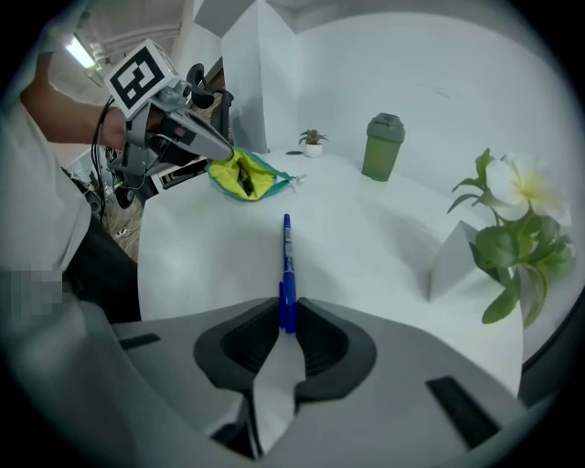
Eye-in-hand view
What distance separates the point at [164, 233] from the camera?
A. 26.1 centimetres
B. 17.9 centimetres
B. 17.9 centimetres
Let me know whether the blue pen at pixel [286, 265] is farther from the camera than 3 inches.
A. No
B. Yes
B. Yes
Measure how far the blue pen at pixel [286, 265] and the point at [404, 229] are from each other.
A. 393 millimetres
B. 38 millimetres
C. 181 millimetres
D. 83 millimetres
C. 181 millimetres
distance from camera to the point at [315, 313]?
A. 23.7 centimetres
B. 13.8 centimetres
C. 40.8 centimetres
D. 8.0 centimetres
D. 8.0 centimetres
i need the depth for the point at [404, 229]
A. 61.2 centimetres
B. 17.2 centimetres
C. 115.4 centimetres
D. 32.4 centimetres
B. 17.2 centimetres
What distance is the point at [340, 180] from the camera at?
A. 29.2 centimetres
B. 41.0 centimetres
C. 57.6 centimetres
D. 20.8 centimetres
A. 29.2 centimetres
